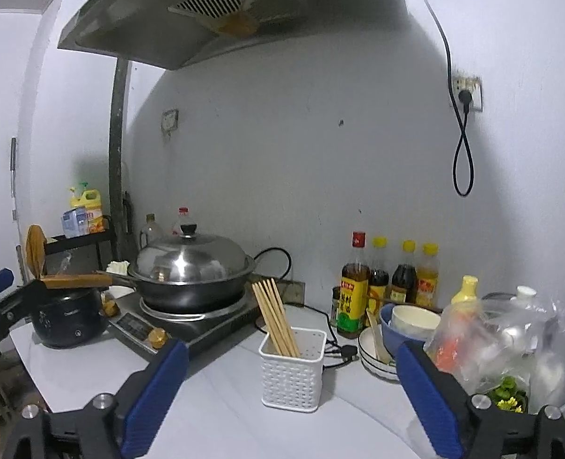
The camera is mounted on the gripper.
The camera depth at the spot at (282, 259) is 34.5 inches.
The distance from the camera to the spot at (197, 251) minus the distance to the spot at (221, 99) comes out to -11.1 inches.
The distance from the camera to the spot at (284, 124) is 32.0 inches.
